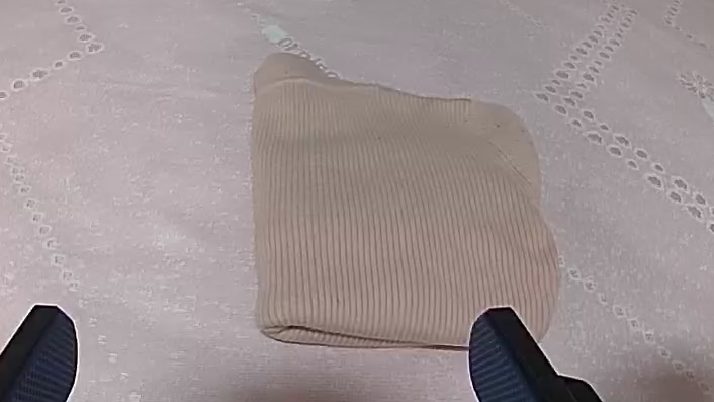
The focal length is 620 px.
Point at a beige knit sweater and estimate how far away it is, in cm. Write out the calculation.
Pixel: (397, 209)
Edges: (253, 199), (539, 201)
Apparent span = sqrt((539 - 253)^2 + (201 - 199)^2) = 286 px
Physical span: about 20.9 cm
Distance = focal length * physical span / apparent span = 620 * 20.9 / 286 = 45.3 cm
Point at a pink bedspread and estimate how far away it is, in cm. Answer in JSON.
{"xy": [5, 117], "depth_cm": 55.9}
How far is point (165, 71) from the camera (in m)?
0.625
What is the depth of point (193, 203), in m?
0.484
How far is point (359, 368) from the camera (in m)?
0.374
